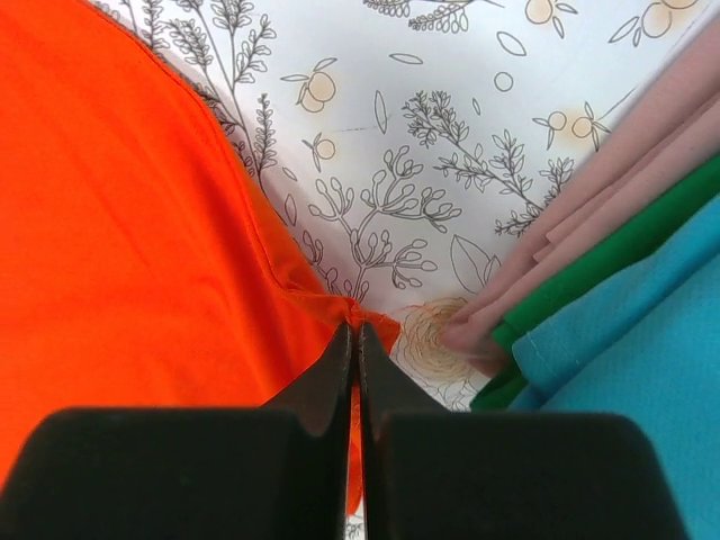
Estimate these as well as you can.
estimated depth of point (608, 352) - 11.2 centimetres.
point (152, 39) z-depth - 14.7 centimetres.
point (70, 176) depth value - 16.4 centimetres.
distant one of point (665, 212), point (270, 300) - Point (270, 300).
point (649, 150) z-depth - 14.2 centimetres.
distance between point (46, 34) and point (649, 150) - 20.2 centimetres.
